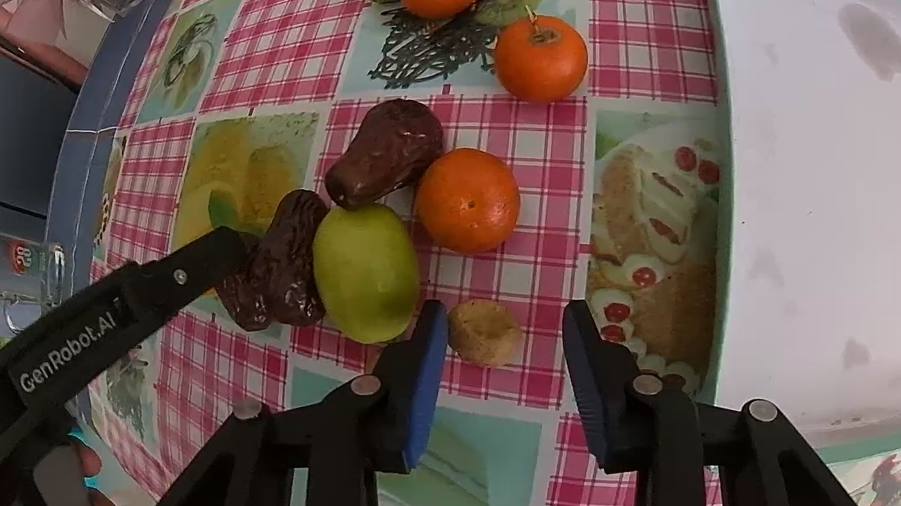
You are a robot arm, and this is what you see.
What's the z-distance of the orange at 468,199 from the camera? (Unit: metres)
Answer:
0.126 m
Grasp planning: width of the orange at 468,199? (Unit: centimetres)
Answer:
3.5 cm
